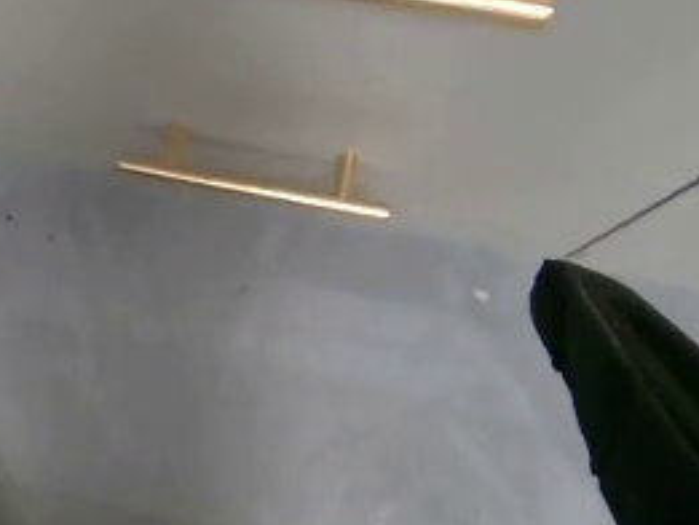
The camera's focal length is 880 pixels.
**Along the viewing direction, how far away is pixel (x=378, y=432), in m? Number only.**
0.665

**What is the distance between the camera and pixel (x=574, y=486), in m? Number only.**
0.684

**How far back from the lens is pixel (x=269, y=480), in m? Number only.**
0.645

**please estimate depth for pixel (x=451, y=287)
I need it in m. Number only.**
0.695

**Depth reading at pixel (x=301, y=496), in m? Number only.**
0.646

